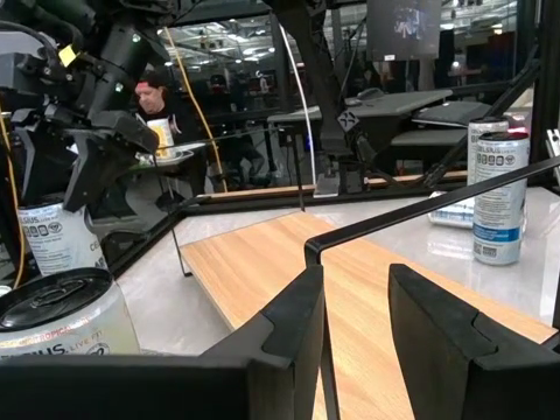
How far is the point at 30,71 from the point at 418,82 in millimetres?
1443

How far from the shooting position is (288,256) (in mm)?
447

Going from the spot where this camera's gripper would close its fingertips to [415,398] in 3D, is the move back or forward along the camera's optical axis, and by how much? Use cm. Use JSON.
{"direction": "back", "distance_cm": 2.8}

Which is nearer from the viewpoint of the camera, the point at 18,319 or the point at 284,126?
the point at 18,319

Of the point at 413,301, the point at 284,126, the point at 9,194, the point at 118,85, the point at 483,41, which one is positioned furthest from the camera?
the point at 483,41

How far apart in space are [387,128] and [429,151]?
138mm

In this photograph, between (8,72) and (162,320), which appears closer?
(8,72)

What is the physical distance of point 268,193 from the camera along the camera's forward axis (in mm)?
878

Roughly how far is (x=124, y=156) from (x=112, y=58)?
10.9cm

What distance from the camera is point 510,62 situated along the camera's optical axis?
304.0 centimetres

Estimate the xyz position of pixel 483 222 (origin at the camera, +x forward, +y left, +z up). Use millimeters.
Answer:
(428, -244, -15)

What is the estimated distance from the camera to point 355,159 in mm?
720

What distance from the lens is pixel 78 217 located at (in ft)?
1.274

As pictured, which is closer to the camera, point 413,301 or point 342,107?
point 413,301

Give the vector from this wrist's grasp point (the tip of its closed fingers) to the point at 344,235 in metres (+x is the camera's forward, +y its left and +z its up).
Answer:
(0.041, -0.005, 0.010)

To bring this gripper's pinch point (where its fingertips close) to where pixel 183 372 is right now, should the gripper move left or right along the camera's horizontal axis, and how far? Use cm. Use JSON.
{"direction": "left", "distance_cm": 3.0}

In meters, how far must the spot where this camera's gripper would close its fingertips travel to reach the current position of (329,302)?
0.241

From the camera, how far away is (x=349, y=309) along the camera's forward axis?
1.063ft

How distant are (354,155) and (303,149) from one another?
573 mm

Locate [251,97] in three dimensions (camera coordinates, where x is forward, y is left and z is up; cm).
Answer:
(335.8, 24.1, 98.6)

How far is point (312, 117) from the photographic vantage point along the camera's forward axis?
1163 mm

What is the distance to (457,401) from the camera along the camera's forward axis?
60mm

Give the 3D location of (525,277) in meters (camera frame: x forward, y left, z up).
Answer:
(0.403, -0.281, -0.077)

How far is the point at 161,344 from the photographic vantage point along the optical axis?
395 mm

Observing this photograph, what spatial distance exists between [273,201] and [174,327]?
0.435 meters

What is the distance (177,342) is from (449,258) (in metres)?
0.340

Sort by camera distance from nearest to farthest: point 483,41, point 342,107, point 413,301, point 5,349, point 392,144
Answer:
point 413,301
point 5,349
point 342,107
point 392,144
point 483,41
